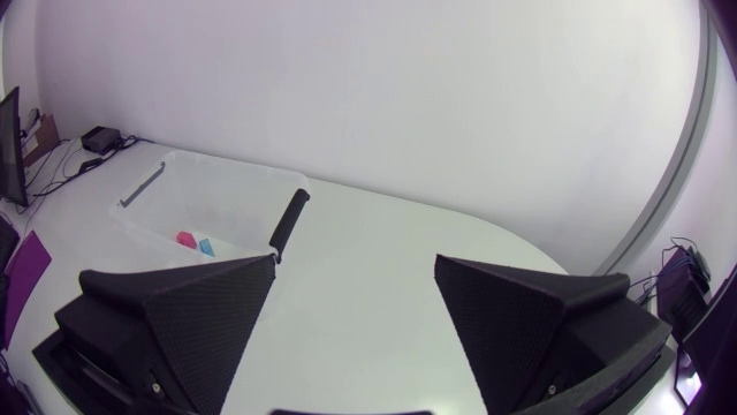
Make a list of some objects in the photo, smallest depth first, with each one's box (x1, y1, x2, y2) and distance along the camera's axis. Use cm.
- pink object: [176, 232, 197, 249]; 41.1 cm
- clear plastic bin: [111, 150, 310, 267]; 42.2 cm

